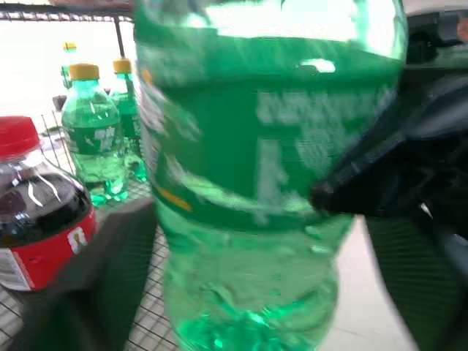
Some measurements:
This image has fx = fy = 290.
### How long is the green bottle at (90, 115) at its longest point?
around 15 cm

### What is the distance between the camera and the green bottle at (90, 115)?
Estimated at 29 cm.

